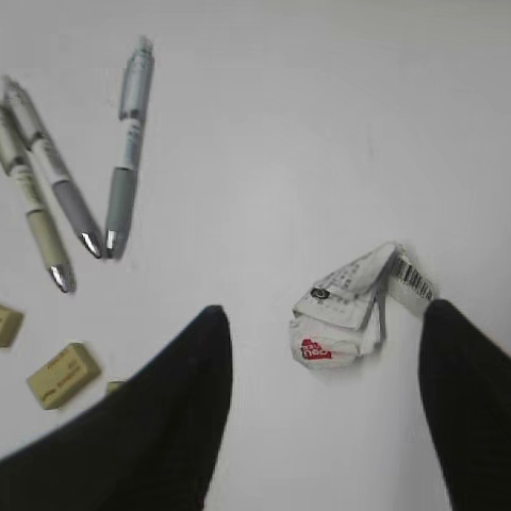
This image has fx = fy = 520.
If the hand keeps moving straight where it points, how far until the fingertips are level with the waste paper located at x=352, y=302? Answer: Something like 12.8 cm.
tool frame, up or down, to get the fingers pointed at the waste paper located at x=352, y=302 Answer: You'd move down.
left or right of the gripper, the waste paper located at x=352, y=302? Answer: Right for the waste paper located at x=352, y=302.
